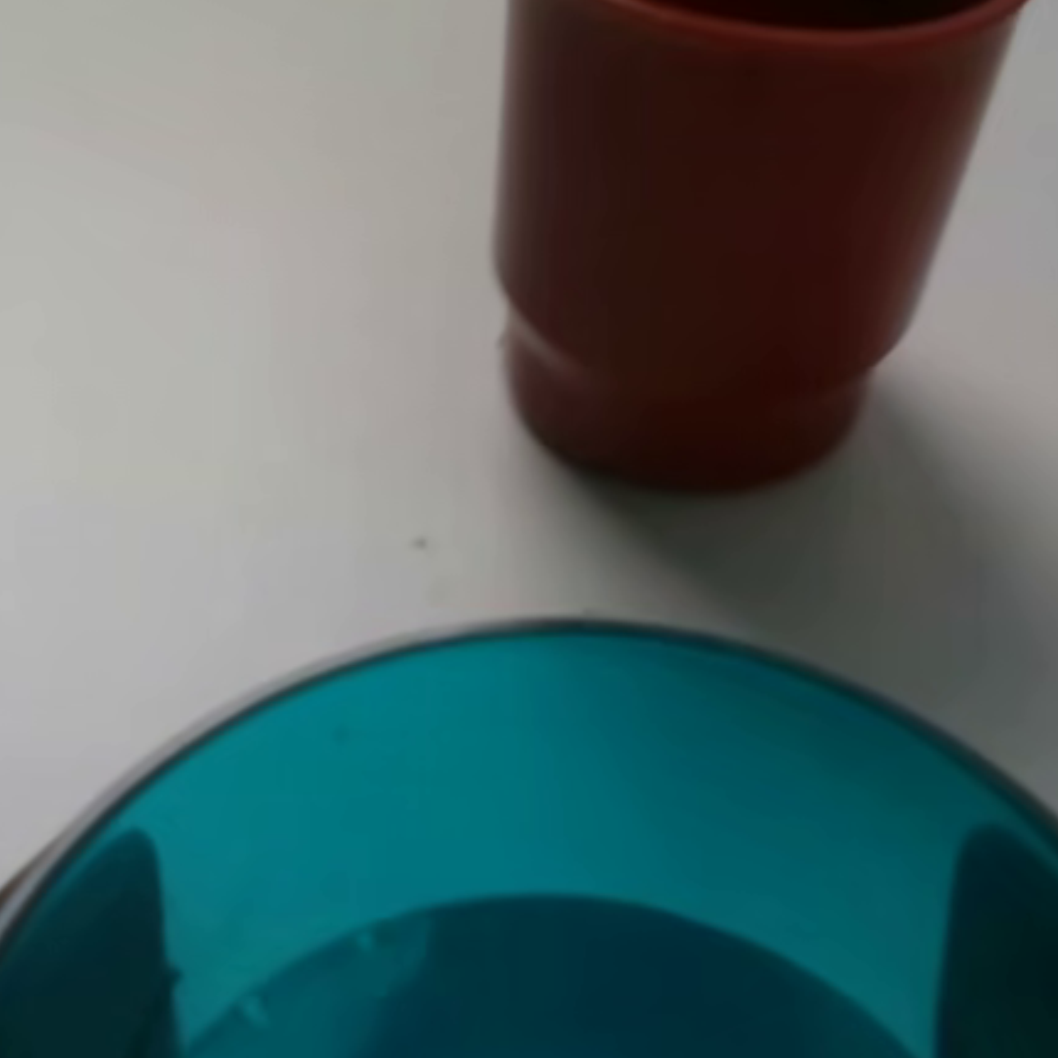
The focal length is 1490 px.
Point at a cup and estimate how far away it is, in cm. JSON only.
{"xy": [746, 77], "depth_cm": 20.5}
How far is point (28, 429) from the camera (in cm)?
28.2
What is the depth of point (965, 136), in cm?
22.9
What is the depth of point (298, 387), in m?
0.291
